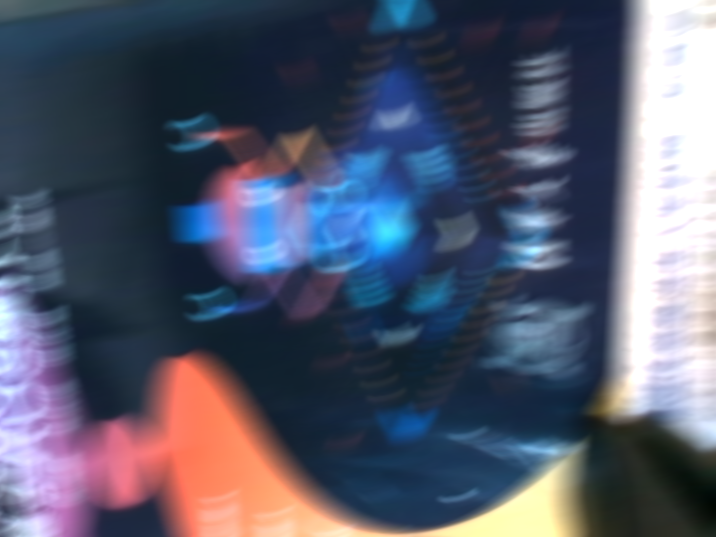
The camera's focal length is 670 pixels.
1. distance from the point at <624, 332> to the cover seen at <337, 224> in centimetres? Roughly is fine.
Roughly 5 cm in a straight line.
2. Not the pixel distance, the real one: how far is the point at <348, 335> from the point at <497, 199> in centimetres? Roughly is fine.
About 4 cm apart.
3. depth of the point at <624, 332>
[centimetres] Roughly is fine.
Looks like 11 cm.
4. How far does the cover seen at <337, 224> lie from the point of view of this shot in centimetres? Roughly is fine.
13 cm or so.
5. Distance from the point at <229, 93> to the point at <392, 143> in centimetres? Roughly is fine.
Close to 4 cm.
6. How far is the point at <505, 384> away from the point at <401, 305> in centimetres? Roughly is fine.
About 2 cm, straight-line.
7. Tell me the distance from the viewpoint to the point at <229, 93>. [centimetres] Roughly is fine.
Roughly 14 cm.
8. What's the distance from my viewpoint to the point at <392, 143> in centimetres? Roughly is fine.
About 12 cm.
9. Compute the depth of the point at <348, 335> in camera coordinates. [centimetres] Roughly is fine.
13 cm from the camera.
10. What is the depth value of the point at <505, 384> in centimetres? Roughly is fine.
The depth is 12 cm.
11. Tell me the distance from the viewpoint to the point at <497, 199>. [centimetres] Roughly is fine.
I'd say 11 cm.
